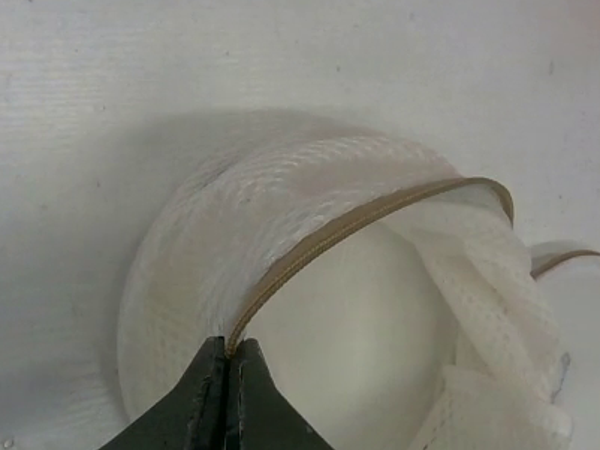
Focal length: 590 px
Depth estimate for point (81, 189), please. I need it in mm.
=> around 192 mm
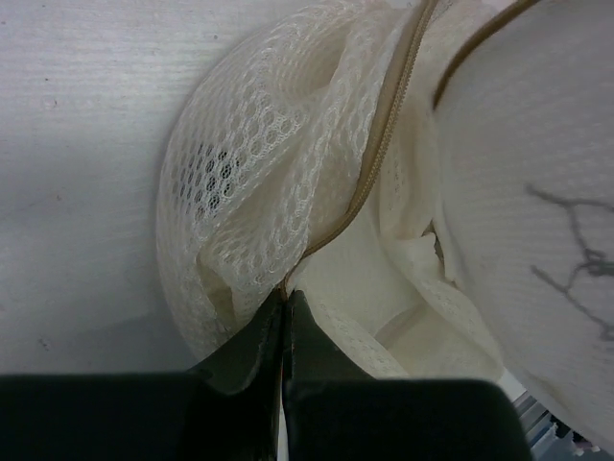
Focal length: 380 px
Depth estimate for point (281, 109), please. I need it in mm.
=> around 111 mm
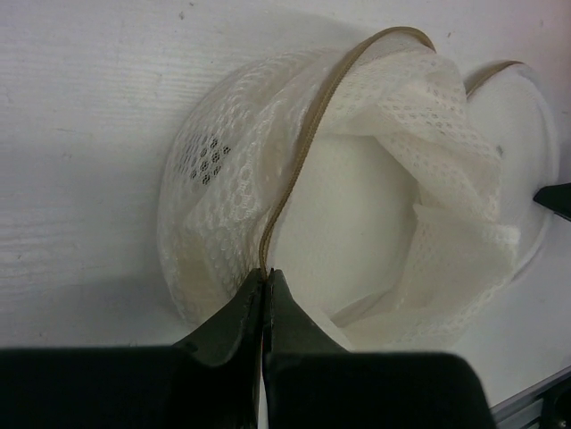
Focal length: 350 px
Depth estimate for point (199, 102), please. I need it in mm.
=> around 149 mm
